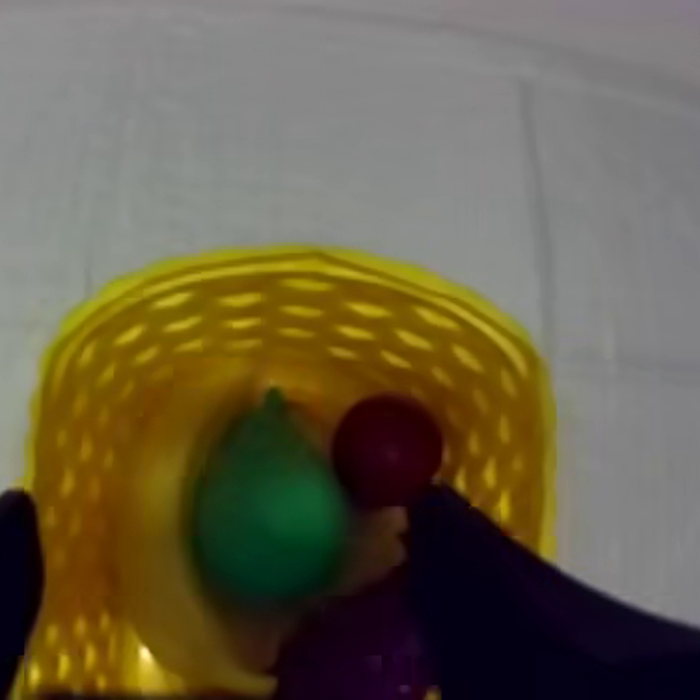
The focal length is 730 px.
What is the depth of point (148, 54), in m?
0.382
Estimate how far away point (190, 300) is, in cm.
25.0
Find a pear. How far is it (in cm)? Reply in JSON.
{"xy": [259, 544], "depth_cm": 26.9}
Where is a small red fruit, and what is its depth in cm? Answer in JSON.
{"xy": [386, 447], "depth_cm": 28.8}
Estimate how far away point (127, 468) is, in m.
0.285
